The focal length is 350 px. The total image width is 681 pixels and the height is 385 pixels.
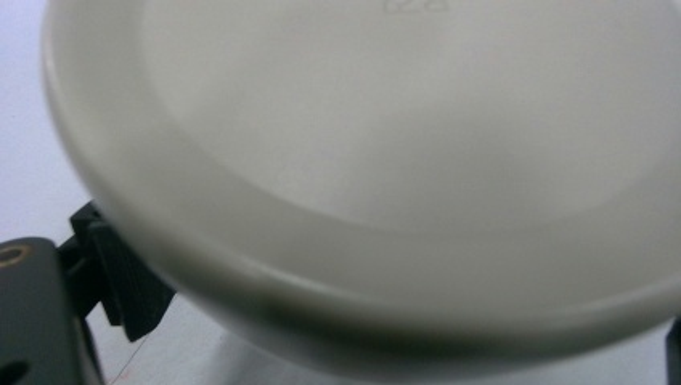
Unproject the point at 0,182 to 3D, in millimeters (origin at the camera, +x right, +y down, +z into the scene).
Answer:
(-147, -5, 149)

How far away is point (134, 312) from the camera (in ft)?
0.235

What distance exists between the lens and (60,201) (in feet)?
0.483

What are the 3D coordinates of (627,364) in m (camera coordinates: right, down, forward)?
(0.085, 0.051, 0.103)

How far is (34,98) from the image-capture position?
17.1 cm

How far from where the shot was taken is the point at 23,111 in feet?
0.549

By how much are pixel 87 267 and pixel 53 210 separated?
105 mm

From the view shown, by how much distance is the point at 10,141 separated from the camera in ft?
0.520

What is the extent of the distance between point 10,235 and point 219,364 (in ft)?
0.335

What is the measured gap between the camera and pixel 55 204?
14.7cm

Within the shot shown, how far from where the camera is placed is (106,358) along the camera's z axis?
121 mm

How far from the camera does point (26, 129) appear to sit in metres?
0.163

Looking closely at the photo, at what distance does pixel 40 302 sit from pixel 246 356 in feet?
0.261

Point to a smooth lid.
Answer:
[386,145]
